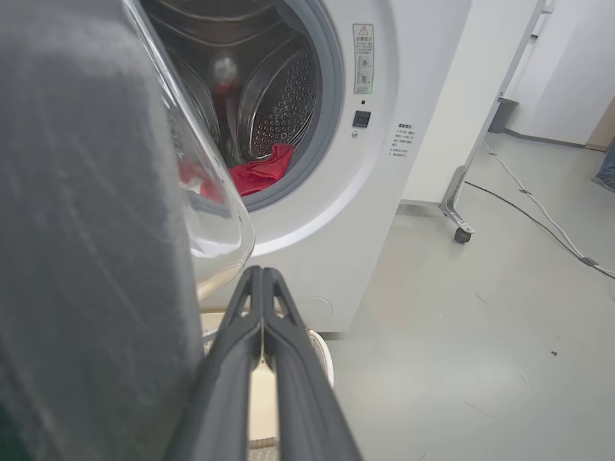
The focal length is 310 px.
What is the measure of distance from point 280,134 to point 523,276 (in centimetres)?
91.3

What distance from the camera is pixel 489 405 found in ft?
2.104

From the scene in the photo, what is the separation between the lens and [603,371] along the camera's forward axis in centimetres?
79.0

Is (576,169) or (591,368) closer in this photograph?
(591,368)

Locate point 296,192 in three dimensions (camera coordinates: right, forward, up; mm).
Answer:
(-18, 489, 57)

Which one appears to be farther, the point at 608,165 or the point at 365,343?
the point at 608,165

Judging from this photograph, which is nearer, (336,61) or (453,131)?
(336,61)

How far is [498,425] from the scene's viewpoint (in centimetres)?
60.6

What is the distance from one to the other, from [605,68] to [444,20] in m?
3.388

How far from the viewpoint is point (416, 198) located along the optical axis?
1268 millimetres

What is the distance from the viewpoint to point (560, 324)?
911mm

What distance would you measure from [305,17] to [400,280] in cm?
74.5

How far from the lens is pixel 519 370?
29.15 inches

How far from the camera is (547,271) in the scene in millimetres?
1155

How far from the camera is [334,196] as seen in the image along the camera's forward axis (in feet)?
1.649

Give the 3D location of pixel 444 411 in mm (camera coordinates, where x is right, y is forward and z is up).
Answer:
(261, 609, -346)

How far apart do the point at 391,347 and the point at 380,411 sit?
0.536 ft
